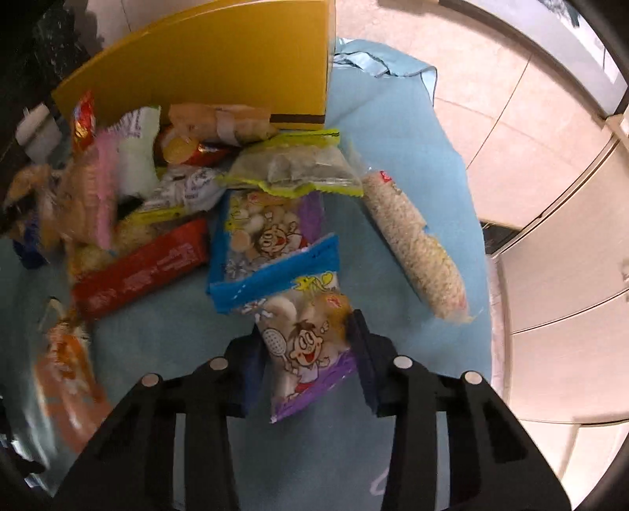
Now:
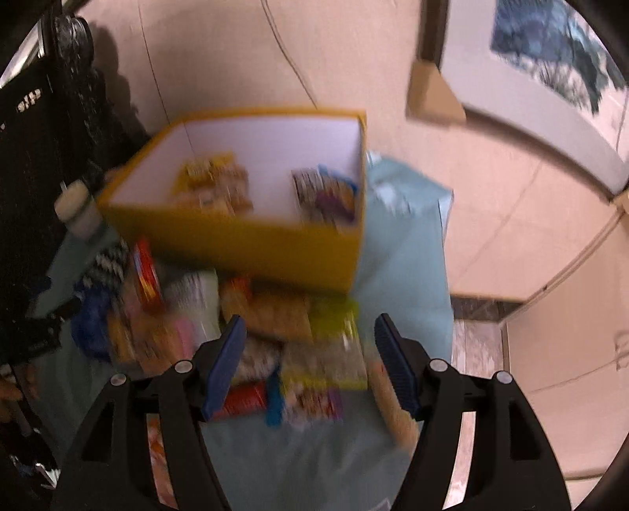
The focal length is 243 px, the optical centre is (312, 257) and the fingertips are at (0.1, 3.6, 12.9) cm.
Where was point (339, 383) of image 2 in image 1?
[317, 188]
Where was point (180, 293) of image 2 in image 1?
[115, 130]
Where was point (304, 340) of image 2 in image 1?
[261, 146]
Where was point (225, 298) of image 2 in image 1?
[169, 135]
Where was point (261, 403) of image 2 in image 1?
[197, 255]
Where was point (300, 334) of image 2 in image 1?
[256, 138]
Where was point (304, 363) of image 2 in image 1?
[260, 170]
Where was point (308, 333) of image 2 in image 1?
[268, 134]
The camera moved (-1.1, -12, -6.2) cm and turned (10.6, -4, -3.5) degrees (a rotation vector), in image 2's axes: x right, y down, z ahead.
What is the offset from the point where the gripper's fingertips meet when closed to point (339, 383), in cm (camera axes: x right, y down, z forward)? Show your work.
Same point in image 1: (317, 188)
Lens distortion: too large to triangulate
Depth ≈ 18.8 cm
Right of the camera ≈ 2.3 cm
Down from the camera ≈ 10.8 cm
From the fingertips = (right, down, depth) - fingertips = (2.3, 10.8, 18.8) - (0.1, 3.6, 12.9) = (2.2, 7.2, 5.9) cm
Between the fingers? no
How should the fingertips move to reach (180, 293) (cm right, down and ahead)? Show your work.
Same point in image 1: (115, 130)
Lens distortion: too large to triangulate
Depth ≈ 21.1 cm
Right of the camera ≈ -12.9 cm
Down from the camera ≈ 3.5 cm
From the fingertips = (right, down, depth) - fingertips = (-12.9, 3.5, 21.1) - (0.1, 3.6, 12.9) = (-13.0, -0.1, 8.2) cm
Between the fingers? no
